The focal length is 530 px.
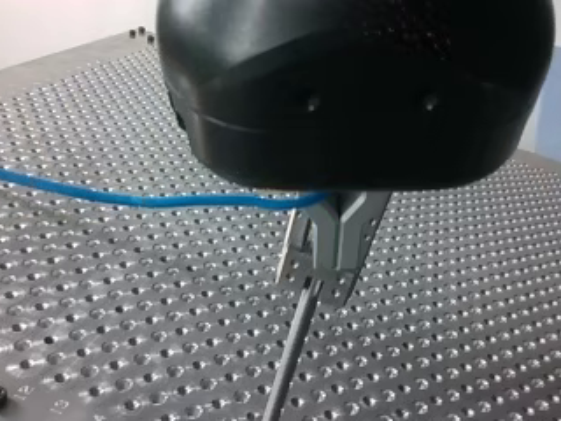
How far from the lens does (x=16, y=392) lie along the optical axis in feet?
0.88

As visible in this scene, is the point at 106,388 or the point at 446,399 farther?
the point at 446,399

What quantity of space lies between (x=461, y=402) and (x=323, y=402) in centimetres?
9.1

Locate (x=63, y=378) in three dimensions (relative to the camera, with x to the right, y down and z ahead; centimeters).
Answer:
(-11.4, 8.9, 28.3)

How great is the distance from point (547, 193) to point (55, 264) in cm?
57.0

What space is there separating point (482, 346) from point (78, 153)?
0.38 meters

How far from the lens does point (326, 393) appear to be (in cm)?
31.0

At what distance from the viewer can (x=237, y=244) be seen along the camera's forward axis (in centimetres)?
41.8

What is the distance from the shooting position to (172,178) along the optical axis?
0.49 m

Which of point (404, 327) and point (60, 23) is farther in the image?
point (60, 23)

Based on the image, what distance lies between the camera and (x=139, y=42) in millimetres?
805

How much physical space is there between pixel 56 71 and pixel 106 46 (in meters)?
0.13

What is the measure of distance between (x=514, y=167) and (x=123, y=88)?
51.0 centimetres

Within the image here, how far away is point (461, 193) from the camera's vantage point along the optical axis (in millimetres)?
596

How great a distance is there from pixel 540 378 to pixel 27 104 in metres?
0.52

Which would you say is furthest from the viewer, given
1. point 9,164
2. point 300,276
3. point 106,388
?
point 9,164

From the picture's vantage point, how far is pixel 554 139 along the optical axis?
1.09 meters

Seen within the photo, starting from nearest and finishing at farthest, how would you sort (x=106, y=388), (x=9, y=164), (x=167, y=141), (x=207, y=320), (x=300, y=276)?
(x=300, y=276), (x=106, y=388), (x=207, y=320), (x=9, y=164), (x=167, y=141)

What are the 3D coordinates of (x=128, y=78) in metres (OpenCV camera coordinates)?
(-0.188, -0.164, 0.673)

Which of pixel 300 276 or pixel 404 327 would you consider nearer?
pixel 300 276

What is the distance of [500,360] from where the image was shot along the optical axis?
36.8cm

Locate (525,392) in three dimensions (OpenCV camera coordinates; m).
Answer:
(0.162, 0.120, 0.346)

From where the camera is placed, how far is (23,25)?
143.9 centimetres
